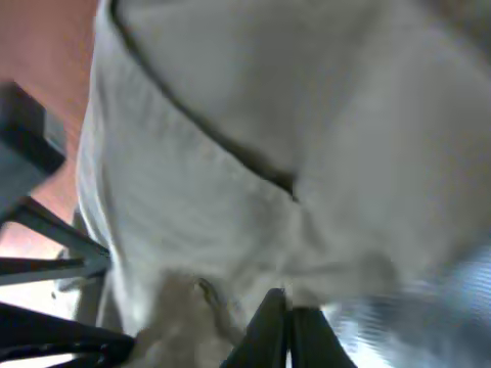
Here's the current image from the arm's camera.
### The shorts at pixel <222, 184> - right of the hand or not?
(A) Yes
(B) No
B

